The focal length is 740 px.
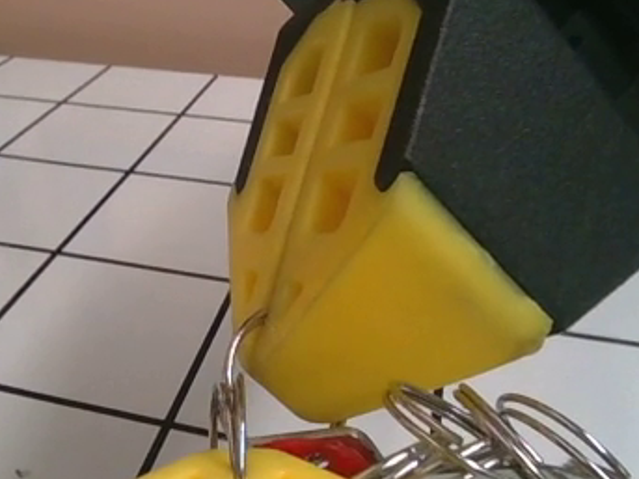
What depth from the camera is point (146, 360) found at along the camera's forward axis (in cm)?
31.4

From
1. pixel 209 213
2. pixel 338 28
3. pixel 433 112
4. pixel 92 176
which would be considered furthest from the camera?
pixel 92 176

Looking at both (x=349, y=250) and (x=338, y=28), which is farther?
(x=338, y=28)

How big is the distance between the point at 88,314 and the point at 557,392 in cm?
20.8

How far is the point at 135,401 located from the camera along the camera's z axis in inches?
11.52

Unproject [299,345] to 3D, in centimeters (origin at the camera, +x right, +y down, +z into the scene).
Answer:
(-0.3, 1.5, 10.5)

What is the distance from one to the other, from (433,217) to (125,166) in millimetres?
403

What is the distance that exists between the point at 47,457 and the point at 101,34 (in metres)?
0.517

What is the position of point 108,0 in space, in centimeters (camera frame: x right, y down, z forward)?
(-19.9, -22.5, 67.0)

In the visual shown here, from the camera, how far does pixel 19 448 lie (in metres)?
0.267

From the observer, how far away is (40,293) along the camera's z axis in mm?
349

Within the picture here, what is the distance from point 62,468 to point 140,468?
28 mm

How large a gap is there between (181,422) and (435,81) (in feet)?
0.728

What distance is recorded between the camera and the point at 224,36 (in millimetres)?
666

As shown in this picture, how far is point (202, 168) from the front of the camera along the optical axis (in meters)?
0.472

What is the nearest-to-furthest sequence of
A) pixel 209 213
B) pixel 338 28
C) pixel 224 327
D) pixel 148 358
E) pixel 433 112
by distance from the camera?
pixel 433 112
pixel 338 28
pixel 148 358
pixel 224 327
pixel 209 213

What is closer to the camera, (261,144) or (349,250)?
(349,250)

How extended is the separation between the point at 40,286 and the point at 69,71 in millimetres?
328

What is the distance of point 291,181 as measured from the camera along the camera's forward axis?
0.116 meters

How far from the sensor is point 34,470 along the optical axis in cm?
25.9

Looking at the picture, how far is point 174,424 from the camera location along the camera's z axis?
284 mm

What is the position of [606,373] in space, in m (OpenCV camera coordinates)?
(0.119, 0.056, 0.327)
